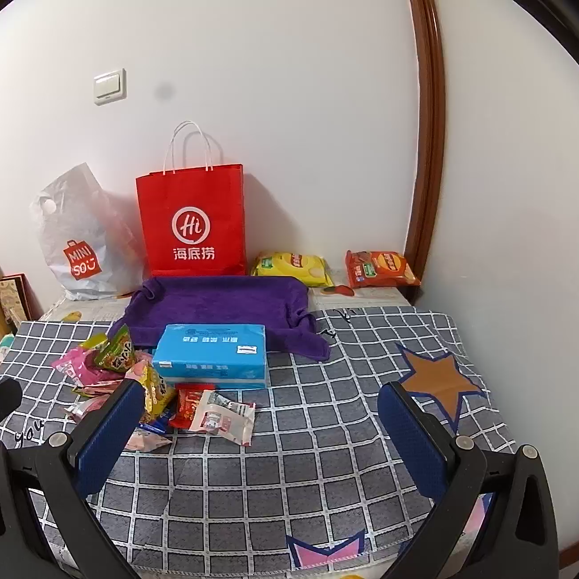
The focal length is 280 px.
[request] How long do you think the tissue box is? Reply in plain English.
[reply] I'd say 15.3 centimeters.
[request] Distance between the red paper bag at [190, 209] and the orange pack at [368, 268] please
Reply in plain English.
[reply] roughly 44.0 centimeters
